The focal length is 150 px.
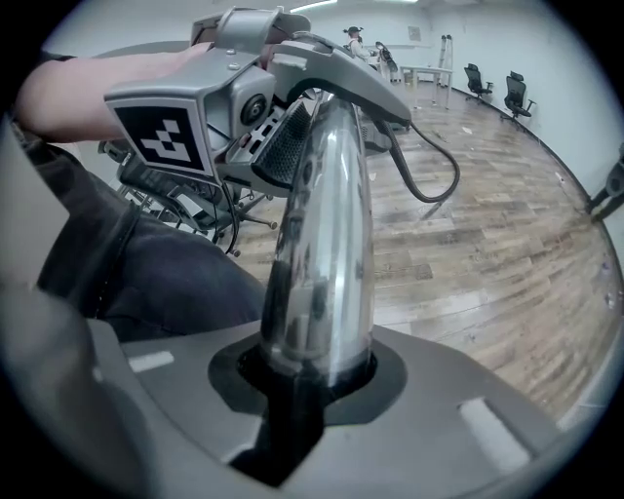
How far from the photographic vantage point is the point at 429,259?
0.733m

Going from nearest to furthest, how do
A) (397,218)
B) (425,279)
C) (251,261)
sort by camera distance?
1. (425,279)
2. (397,218)
3. (251,261)

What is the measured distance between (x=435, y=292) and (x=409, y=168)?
1063 millimetres

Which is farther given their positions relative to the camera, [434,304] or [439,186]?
[439,186]

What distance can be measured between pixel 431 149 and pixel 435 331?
1.656 metres

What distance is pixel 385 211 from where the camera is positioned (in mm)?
963

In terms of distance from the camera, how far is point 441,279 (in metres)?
0.664

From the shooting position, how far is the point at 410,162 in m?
1.118

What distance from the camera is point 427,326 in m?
0.587

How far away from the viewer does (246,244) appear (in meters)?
1.201

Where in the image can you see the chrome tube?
[327,254]

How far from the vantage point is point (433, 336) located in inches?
21.77

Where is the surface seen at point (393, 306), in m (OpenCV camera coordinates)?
(0.422, 0.321, 0.690)

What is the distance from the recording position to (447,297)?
0.610 metres

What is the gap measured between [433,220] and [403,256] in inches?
14.23

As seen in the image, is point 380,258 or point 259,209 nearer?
point 380,258

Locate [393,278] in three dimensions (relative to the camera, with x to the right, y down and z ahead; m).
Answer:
(0.448, 0.182, 0.756)

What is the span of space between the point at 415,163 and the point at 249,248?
1.667 meters
